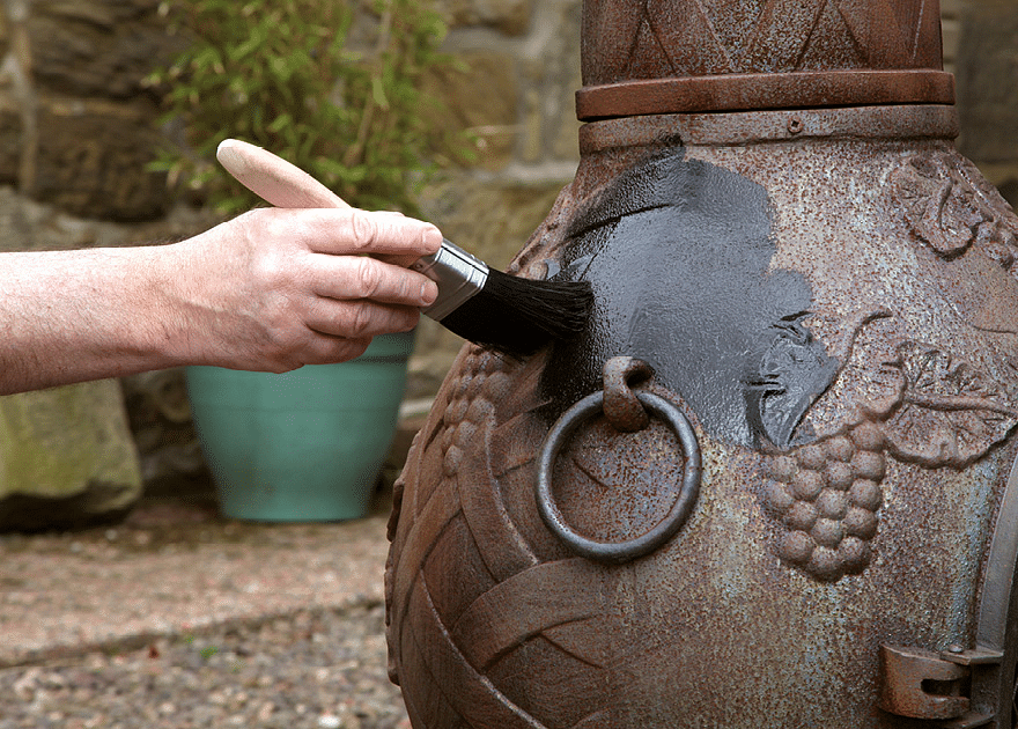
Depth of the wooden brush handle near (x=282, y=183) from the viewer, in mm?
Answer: About 873 millimeters.
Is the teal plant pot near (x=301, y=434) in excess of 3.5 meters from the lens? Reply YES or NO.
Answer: NO
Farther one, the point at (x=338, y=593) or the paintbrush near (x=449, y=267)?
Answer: Probably the point at (x=338, y=593).
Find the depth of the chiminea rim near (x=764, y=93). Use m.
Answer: Approximately 0.936 meters.
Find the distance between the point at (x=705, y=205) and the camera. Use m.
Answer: Its depth is about 0.942 meters.
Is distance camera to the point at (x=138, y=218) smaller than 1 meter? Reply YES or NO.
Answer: NO
